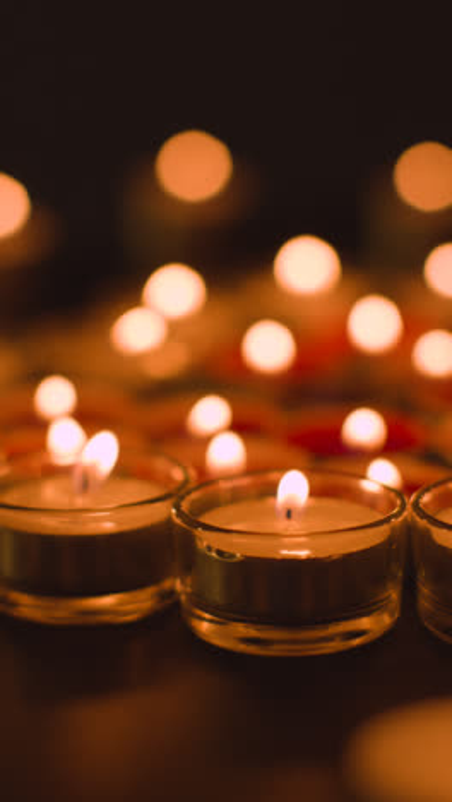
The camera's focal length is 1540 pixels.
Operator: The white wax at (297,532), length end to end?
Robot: Around 42 mm.
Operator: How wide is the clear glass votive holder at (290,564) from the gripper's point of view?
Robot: Around 49 mm.
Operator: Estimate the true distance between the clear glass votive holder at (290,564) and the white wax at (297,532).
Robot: Around 21 mm.
